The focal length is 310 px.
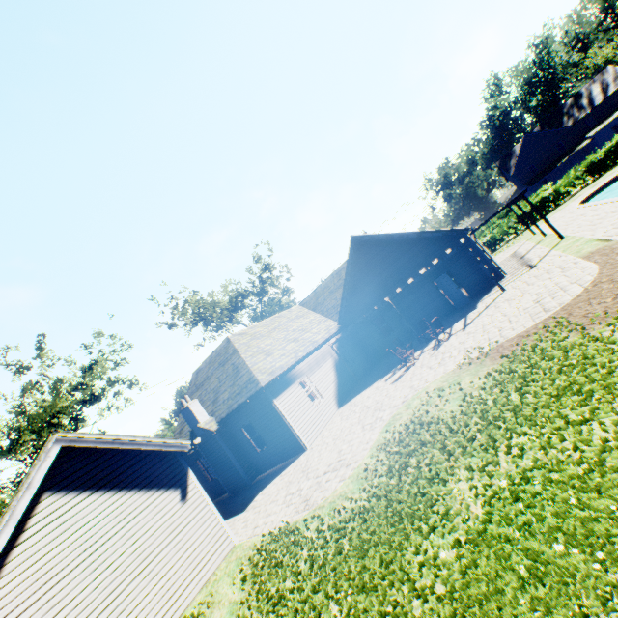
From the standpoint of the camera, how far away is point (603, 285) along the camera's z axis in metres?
8.12

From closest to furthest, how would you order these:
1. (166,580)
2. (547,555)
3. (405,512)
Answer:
1. (547,555)
2. (405,512)
3. (166,580)

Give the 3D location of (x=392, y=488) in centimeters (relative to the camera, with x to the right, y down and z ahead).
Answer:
(173, 370, 639)

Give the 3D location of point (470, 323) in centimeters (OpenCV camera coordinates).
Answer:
(727, 63, 1389)

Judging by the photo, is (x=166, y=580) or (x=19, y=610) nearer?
(x=19, y=610)

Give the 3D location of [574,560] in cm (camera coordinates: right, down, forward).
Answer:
(263, 250, 307)

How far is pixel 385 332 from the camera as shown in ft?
87.7

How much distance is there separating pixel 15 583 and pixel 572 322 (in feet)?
45.4

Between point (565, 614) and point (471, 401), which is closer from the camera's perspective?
point (565, 614)

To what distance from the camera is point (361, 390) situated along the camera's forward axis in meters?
17.1

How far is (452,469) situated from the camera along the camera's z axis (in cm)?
562

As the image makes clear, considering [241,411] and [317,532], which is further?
[241,411]

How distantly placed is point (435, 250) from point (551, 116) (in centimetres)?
6451

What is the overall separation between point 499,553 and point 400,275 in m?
17.6

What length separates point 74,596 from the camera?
7.02 m

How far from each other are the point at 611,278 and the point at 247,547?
40.8 ft

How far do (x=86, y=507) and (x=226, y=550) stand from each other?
4.23 metres

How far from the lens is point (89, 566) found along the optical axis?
24.4 ft

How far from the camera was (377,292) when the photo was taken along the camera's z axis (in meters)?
21.1

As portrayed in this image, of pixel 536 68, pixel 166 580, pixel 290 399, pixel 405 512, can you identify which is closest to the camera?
pixel 405 512

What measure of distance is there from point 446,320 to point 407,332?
3143 mm

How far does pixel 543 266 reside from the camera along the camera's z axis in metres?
13.8

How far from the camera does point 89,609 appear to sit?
23.1ft
